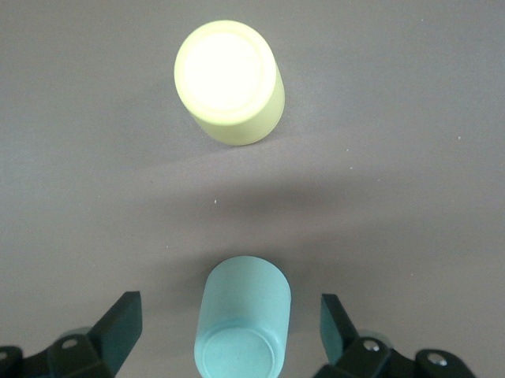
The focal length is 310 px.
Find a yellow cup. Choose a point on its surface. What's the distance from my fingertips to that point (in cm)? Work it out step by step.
Where the fingertips would meet: at (234, 301), depth ≈ 16.4 cm
Yellow cup: at (229, 78), depth ≈ 16.3 cm
Forward = object depth − fingertip depth = 16.3 − 16.4 = -0.1 cm
Right of the fingertips ≈ -0.3 cm
Down from the fingertips ≈ -12.0 cm
Straight-line distance = √(forward² + right² + down²) = √((-0.1)² + (-0.3)² + (-12.0)²) = 12.0 cm
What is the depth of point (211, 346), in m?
0.183
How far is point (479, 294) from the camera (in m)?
0.257
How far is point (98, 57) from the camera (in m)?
0.247
